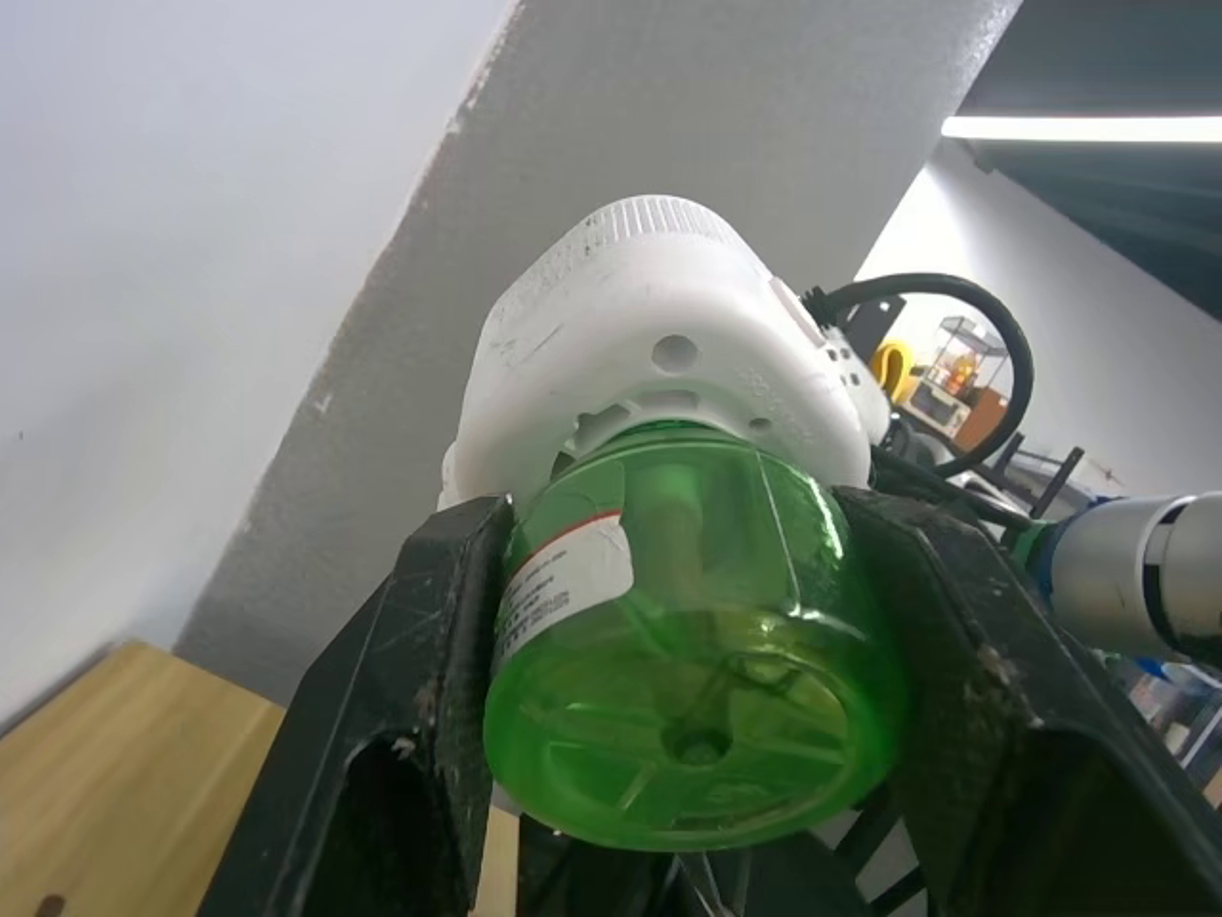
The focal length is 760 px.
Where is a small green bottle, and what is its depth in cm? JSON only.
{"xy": [697, 692], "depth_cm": 6.9}
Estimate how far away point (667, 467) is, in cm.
8.2
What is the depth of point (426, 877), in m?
0.064
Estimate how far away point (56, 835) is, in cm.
35.9
